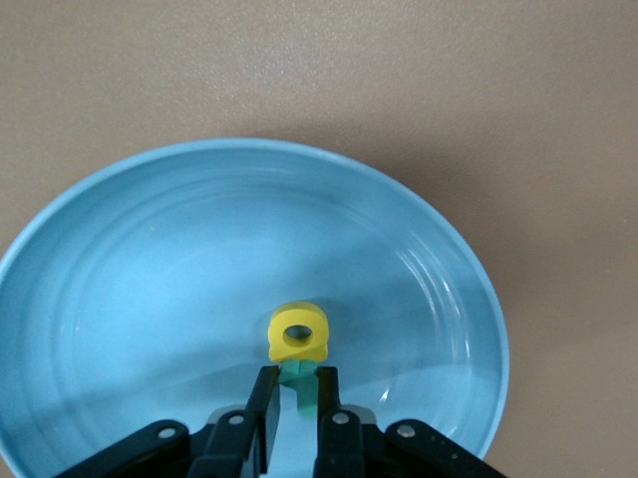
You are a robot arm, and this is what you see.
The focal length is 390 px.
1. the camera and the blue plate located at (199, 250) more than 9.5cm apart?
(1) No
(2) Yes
(2)
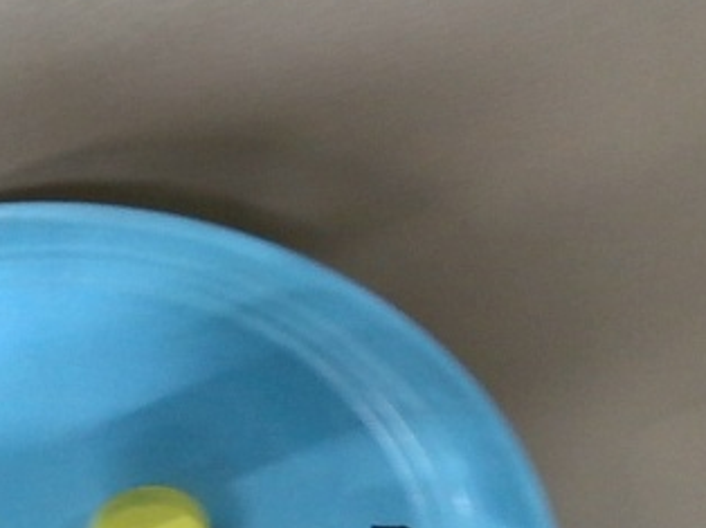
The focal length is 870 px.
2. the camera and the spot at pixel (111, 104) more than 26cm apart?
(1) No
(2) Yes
(1)
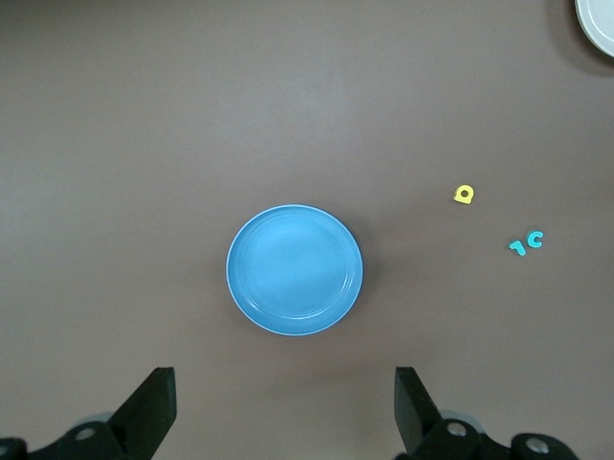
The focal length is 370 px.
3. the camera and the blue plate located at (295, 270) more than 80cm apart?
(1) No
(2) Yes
(1)
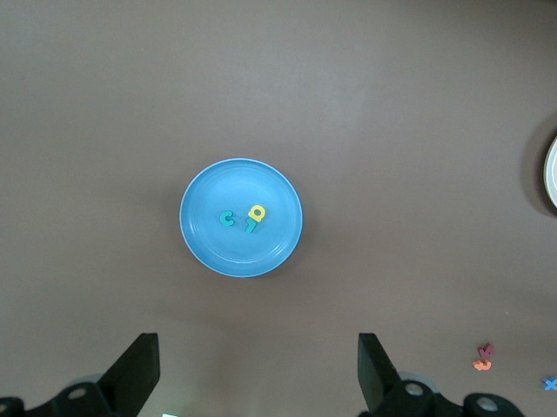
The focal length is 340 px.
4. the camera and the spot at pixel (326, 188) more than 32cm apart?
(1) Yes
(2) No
(1)
